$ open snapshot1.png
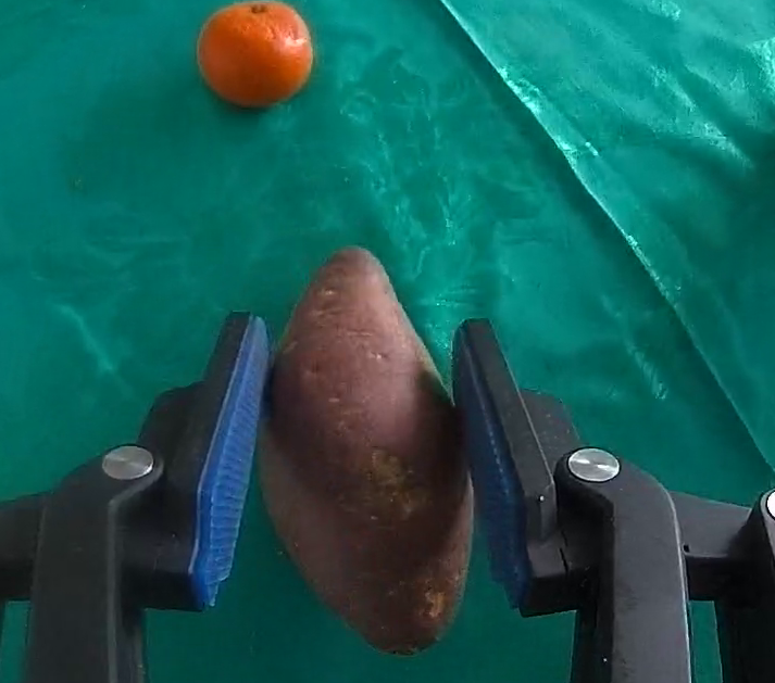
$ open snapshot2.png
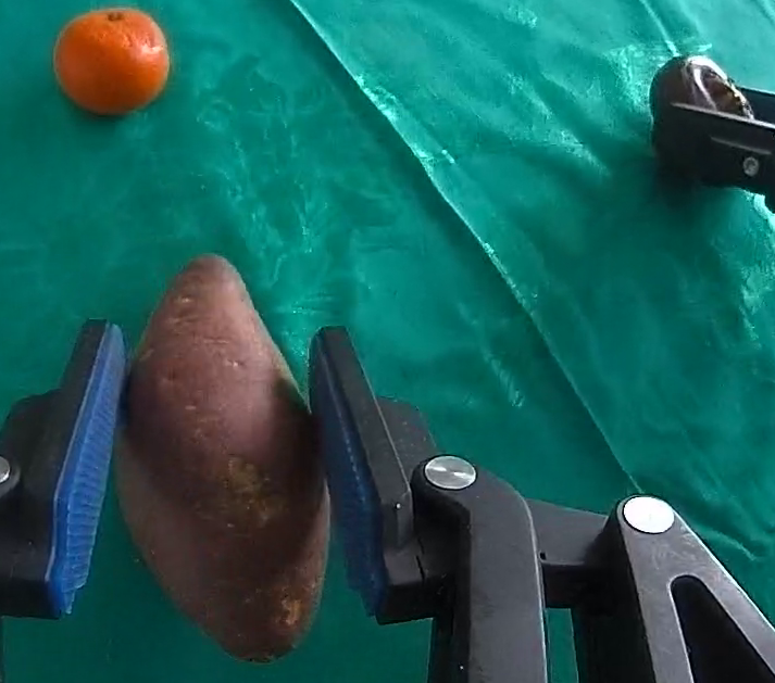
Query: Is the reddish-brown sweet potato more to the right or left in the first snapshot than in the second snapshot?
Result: right
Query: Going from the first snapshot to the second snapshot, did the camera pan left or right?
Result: right
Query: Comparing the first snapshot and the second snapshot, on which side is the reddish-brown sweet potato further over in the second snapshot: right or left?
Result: left
